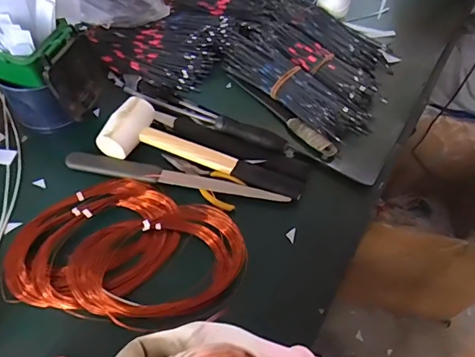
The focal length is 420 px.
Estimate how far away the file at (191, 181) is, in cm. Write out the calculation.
Edge pixels: (65, 159), (291, 198)
Real span ≈ 28.8 cm
Span in pixels = sqrt((291 - 65)^2 + (198 - 159)^2) = 229 px
Distance = focal length * real span / span in pixels = 420 * 28.8 / 229 = 52.8 cm
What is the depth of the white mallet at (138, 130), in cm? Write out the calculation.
Edge pixels: (100, 130), (305, 183)
Real span ≈ 26.5 cm
Span in pixels = sqrt((305 - 100)^2 + (183 - 130)^2) = 212 px
Distance = focal length * real span / span in pixels = 420 * 26.5 / 212 = 52.5 cm
